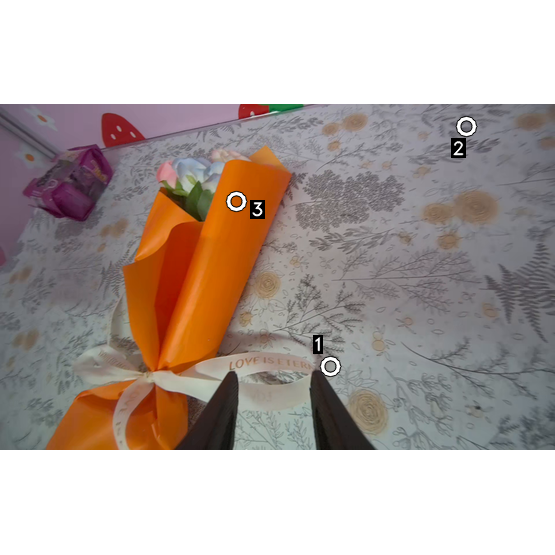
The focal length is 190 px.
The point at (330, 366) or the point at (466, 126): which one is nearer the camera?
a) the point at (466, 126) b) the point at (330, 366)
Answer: b
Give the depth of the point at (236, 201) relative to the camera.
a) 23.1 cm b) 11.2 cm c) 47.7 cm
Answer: a
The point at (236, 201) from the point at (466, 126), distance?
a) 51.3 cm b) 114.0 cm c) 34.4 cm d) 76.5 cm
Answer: c
